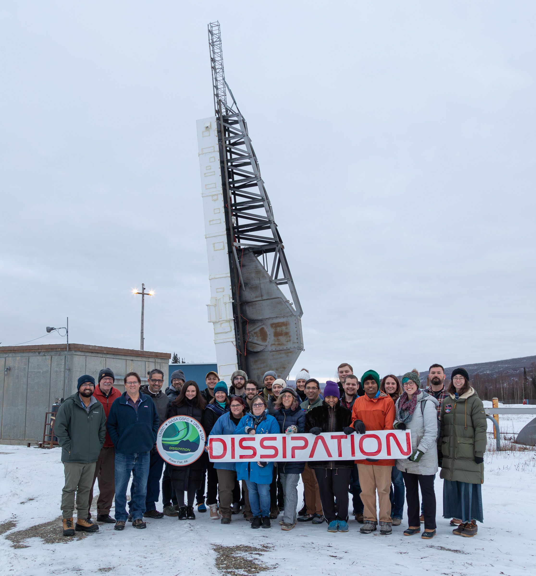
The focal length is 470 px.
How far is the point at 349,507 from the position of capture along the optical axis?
6457 mm

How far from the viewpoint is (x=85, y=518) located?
5242mm

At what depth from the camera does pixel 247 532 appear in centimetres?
518

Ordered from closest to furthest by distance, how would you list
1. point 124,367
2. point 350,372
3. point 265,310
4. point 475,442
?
point 475,442, point 350,372, point 265,310, point 124,367

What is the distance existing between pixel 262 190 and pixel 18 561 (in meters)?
9.85

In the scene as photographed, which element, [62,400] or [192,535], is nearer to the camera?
[192,535]

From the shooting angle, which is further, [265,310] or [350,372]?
[265,310]

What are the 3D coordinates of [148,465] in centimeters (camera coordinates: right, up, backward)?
(-144, -214, -566)

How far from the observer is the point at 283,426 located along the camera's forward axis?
578 cm

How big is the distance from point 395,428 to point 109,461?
3.44 metres

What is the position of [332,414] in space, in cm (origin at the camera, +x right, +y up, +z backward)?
(77, -151, -563)

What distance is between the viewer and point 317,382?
19.6ft

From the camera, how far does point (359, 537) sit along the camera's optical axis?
4.99 metres

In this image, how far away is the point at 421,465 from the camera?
16.7 ft

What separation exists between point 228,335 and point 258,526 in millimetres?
6126

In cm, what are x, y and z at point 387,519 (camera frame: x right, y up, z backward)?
(131, -254, -518)

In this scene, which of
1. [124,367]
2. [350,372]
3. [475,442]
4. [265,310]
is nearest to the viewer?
[475,442]

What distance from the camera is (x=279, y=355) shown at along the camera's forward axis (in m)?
11.5

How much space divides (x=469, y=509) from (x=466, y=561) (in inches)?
33.6

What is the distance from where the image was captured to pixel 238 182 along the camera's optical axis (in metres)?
12.5

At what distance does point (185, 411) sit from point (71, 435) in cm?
142

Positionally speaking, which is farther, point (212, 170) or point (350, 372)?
point (212, 170)

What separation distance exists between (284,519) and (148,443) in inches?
71.0
